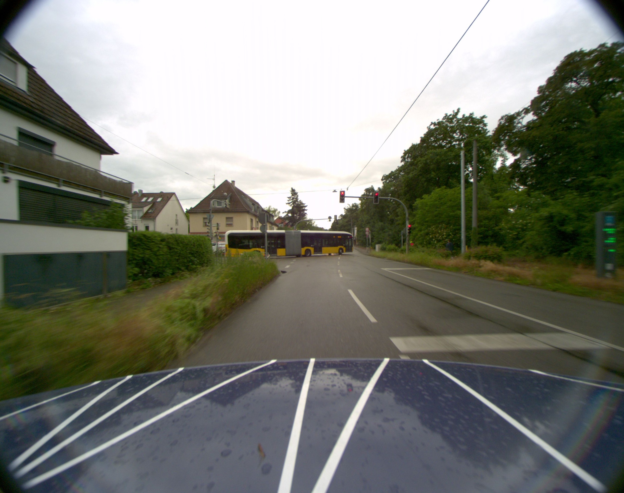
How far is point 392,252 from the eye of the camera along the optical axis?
24.6 meters

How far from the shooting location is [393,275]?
11.2 metres

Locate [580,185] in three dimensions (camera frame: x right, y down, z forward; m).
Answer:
(17.80, -4.20, 14.60)

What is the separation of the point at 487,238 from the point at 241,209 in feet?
112

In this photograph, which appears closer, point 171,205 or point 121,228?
point 121,228

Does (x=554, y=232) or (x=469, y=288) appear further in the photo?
(x=554, y=232)

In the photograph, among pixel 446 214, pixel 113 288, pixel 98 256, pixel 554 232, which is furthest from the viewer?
pixel 446 214

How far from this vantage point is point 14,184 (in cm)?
763

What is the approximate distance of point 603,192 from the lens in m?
11.7

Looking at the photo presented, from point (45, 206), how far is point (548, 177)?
29.1 meters

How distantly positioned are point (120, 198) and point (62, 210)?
2.98m

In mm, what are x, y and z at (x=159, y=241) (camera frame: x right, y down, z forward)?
(-5963, -274, 8477)

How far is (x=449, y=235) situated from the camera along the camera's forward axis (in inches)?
901

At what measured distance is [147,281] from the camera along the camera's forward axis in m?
8.09

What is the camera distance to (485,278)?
9.64 meters

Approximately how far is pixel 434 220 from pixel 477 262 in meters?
15.6

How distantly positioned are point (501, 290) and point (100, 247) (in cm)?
1396

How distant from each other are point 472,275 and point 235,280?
1057 cm

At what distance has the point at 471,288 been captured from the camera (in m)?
7.87

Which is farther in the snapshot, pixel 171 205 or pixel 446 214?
pixel 171 205

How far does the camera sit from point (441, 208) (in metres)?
24.5

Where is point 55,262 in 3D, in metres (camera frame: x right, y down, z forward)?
(-5.84, 0.30, 4.96)

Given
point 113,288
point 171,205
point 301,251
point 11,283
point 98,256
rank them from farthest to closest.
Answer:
point 171,205
point 301,251
point 113,288
point 98,256
point 11,283
